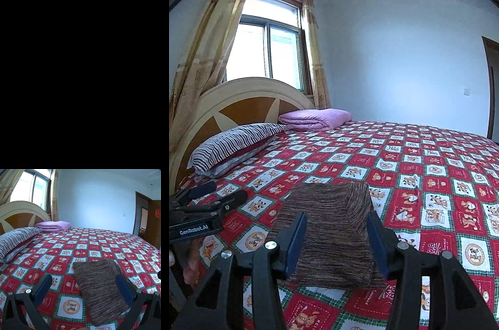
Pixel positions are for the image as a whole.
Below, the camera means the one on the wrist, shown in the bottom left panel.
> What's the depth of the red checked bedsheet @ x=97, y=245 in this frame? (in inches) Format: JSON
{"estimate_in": 23.6}
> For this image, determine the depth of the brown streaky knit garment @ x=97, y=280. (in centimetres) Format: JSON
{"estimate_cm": 24.3}
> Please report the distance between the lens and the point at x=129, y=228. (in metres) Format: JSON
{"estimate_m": 2.055}
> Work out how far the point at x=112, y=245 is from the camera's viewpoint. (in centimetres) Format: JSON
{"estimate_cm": 63.6}
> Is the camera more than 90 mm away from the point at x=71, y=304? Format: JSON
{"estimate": true}
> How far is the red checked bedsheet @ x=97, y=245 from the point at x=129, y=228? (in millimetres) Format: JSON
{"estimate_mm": 2157}
